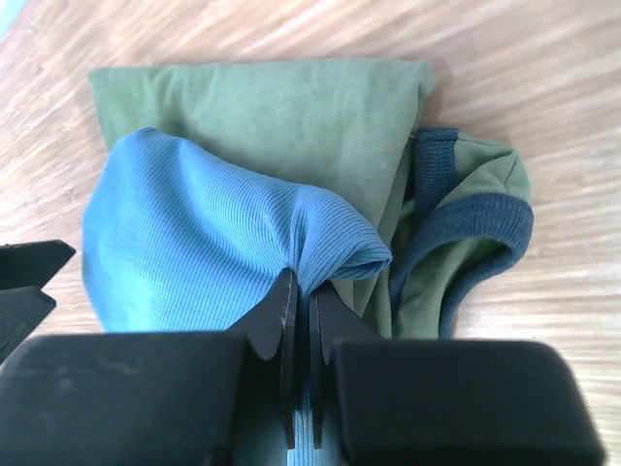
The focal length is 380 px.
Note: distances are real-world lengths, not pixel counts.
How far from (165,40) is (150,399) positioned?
0.847 ft

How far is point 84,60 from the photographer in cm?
28.9

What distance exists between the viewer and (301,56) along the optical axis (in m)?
0.189

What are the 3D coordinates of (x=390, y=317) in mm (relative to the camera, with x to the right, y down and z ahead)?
(32, 35, 156)

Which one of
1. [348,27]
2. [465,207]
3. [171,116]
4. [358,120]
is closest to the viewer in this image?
[465,207]

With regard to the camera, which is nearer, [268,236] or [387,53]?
[268,236]

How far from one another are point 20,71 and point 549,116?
425mm

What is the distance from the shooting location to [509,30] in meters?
0.140

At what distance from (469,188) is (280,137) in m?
0.083

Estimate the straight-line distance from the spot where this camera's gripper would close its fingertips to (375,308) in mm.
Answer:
32

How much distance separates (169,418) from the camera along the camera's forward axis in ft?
0.102

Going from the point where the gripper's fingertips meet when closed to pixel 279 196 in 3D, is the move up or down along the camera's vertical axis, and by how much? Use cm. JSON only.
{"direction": "up", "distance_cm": 3.2}

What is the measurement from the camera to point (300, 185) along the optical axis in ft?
0.492

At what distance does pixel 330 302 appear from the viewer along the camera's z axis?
0.108 m

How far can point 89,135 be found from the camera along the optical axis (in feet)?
1.010

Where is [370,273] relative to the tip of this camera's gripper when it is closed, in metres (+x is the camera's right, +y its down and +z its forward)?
(0.023, -0.004, -0.019)

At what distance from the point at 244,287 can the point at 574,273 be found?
0.129 m

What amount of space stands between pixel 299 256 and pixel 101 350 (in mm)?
103

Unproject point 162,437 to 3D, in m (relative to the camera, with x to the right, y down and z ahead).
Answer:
(-0.012, 0.016, 0.030)

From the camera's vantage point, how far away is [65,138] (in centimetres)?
33.0

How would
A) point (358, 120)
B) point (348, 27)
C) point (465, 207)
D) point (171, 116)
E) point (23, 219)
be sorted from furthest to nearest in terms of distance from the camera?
1. point (23, 219)
2. point (171, 116)
3. point (348, 27)
4. point (358, 120)
5. point (465, 207)

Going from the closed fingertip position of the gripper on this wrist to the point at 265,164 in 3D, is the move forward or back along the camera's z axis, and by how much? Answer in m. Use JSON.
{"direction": "forward", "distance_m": 0.028}

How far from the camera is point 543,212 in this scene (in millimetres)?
147

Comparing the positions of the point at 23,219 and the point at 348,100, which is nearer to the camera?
the point at 348,100

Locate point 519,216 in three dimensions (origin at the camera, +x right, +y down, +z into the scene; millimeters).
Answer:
(69, -5, 126)

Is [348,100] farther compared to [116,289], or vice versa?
[116,289]

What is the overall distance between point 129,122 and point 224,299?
128mm
